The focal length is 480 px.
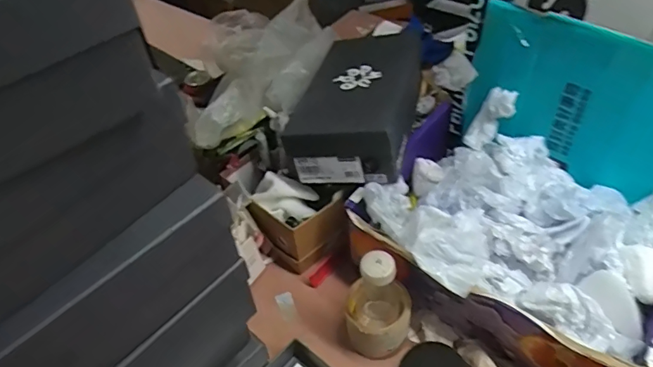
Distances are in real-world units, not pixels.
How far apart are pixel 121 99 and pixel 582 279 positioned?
1.872ft

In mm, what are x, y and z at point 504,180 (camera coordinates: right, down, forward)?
(256, -5, 698)

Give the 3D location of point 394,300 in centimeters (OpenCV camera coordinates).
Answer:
(8.9, 15.3, 63.3)

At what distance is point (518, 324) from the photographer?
22.76 inches

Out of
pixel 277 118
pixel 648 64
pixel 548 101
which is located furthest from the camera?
pixel 277 118

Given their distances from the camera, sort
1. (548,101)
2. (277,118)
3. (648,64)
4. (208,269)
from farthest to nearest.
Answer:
(277,118) → (548,101) → (648,64) → (208,269)

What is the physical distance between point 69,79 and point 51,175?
6.5 centimetres

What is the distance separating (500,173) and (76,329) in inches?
23.06

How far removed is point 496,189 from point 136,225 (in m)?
0.499

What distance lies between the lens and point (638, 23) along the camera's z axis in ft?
1.856

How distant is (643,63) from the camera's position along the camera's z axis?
591 mm

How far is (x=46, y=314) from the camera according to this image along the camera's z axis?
326 mm

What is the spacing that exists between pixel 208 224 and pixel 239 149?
0.453 metres

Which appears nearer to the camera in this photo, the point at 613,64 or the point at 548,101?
the point at 613,64

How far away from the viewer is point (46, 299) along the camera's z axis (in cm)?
33.6

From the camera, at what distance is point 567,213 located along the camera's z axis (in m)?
0.619

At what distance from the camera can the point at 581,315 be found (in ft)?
1.878

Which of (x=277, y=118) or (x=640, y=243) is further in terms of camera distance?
(x=277, y=118)

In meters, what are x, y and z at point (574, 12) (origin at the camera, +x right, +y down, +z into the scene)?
(0.312, -0.215, 0.609)

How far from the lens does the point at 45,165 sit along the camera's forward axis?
288 mm

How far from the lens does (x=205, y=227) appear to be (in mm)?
402

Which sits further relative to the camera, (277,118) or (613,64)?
(277,118)

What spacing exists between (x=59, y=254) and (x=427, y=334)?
0.502 m
